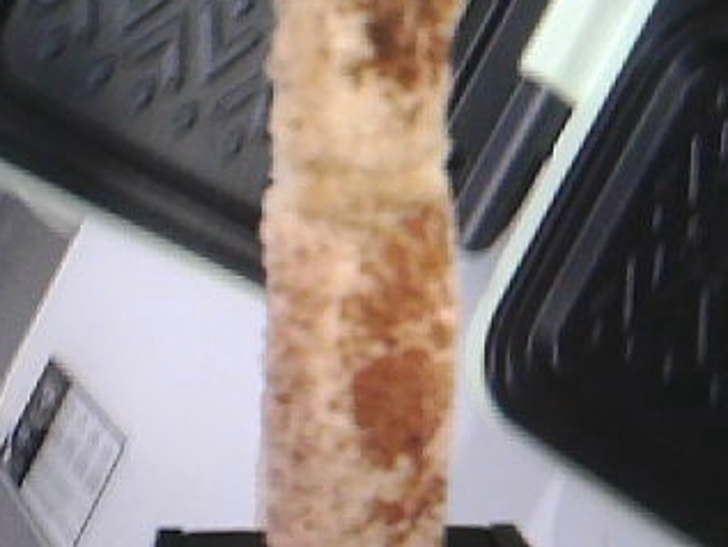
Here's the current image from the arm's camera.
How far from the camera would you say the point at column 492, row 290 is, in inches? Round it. about 13 in
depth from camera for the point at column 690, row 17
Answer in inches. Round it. about 12 in
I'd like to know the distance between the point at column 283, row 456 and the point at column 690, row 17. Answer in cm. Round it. about 25 cm
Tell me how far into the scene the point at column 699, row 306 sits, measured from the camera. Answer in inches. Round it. about 11 in
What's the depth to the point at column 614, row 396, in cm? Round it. about 28 cm
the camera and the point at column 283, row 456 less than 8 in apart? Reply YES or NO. YES
